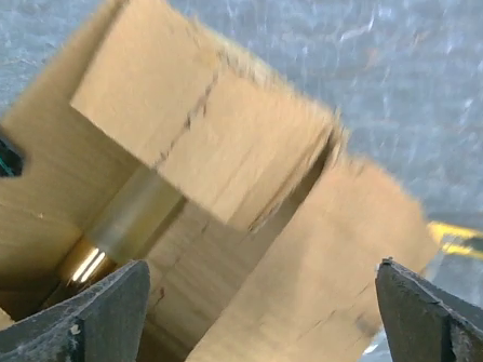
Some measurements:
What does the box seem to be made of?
The box seems to be made of brown cardboard.
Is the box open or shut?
The box is open, with its flaps folded outward.
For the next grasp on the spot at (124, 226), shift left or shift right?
left
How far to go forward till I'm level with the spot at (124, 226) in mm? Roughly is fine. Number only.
138
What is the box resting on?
The box is resting on a grey surface.
